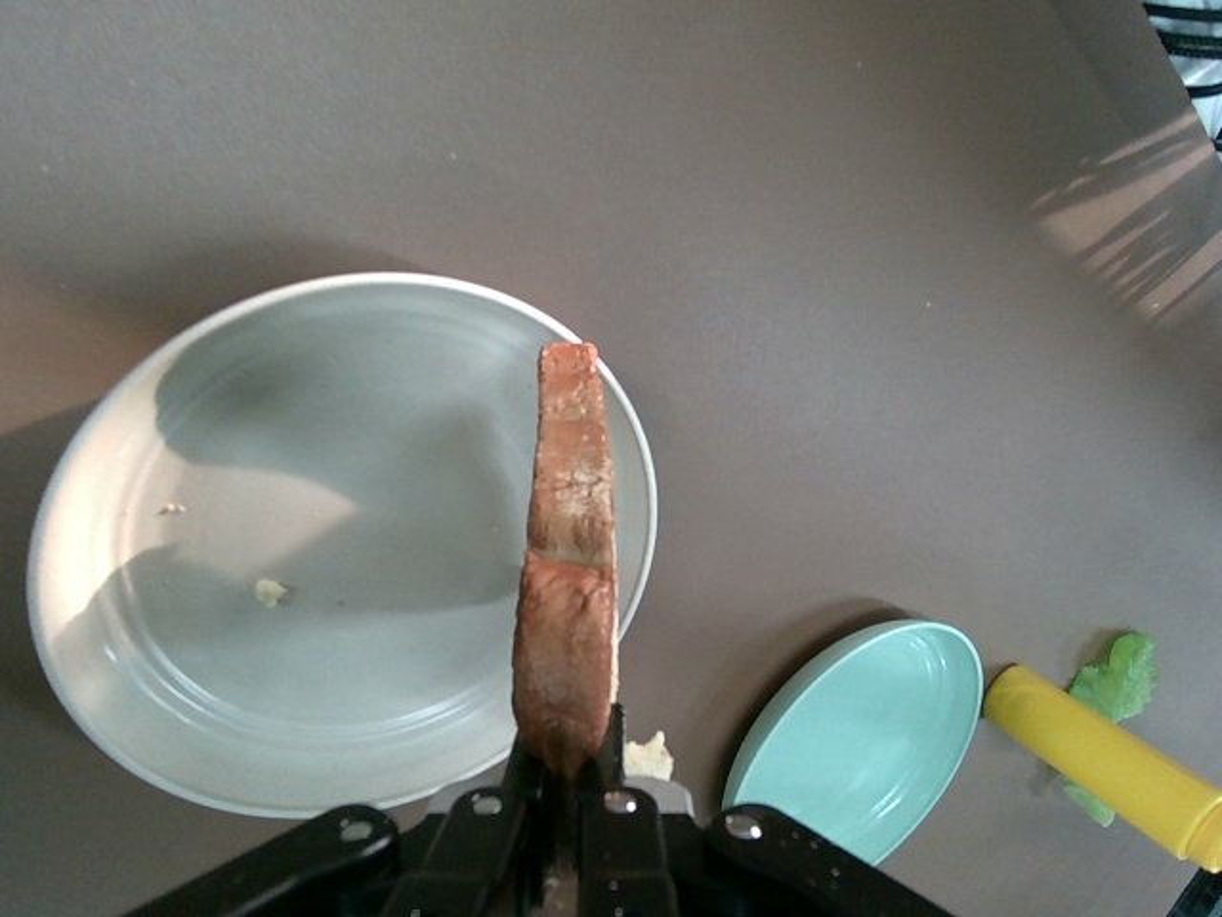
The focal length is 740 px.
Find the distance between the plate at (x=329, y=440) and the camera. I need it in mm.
250 mm

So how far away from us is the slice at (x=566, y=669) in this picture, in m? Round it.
0.13 m

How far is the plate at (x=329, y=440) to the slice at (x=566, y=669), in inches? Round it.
6 in

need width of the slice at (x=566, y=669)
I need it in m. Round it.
0.02 m

